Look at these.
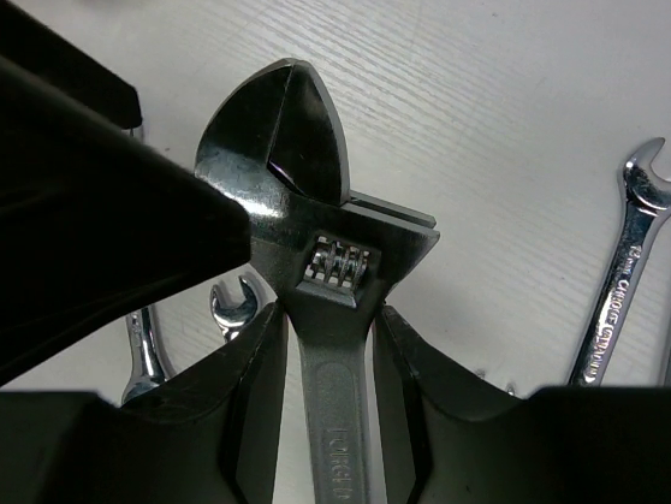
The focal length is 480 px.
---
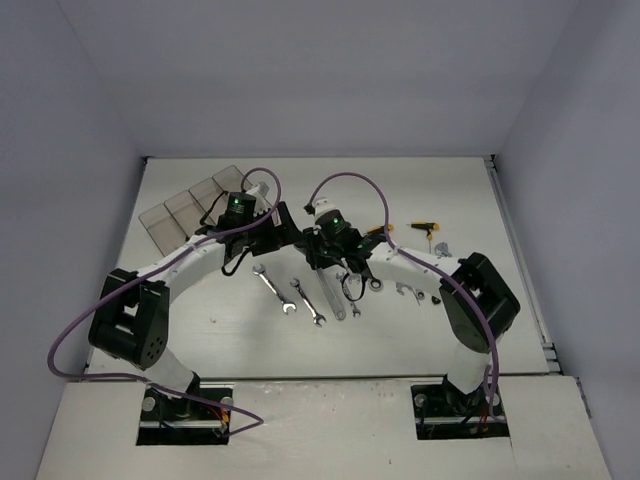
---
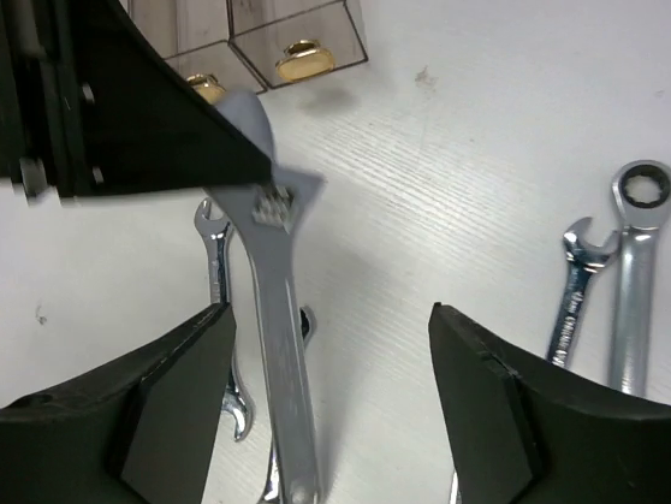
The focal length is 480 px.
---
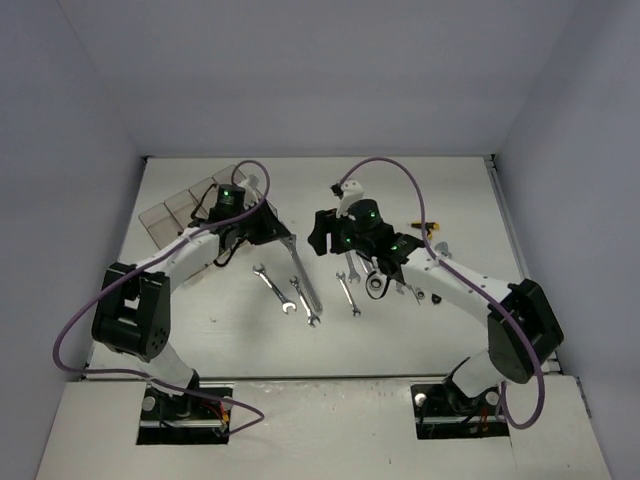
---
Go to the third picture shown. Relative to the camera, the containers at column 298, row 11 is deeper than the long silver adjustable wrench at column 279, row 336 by 10.8 cm.
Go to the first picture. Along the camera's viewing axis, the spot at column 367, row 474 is 16.2 cm out.
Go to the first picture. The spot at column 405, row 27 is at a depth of 20.7 cm.
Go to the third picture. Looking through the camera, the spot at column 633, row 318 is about 25.9 cm away.
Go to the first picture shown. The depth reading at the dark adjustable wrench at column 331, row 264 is 12.8 cm.
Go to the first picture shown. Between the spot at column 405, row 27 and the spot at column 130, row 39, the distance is 13.5 cm.
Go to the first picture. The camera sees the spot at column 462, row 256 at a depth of 20.8 cm.
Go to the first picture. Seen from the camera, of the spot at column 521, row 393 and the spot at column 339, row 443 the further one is the spot at column 521, row 393.
